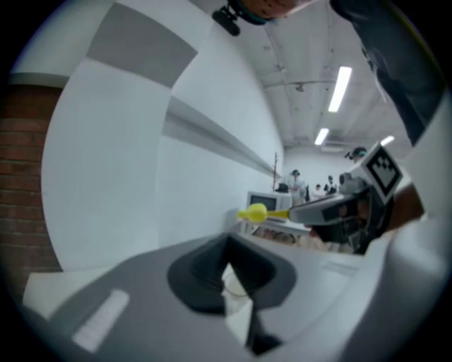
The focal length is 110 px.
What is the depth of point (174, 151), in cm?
60.6
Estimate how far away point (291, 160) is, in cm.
485.4
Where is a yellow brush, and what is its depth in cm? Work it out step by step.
Pixel: (256, 213)
Endpoints: (263, 203), (263, 221)
Size in the image = 221 - 203 = 18 px
Real size ≈ 3.2 cm
Distance from the camera = focal length · real size / size in the image = 110 · 3.2 / 18 = 19.6 cm
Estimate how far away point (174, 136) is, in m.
0.597
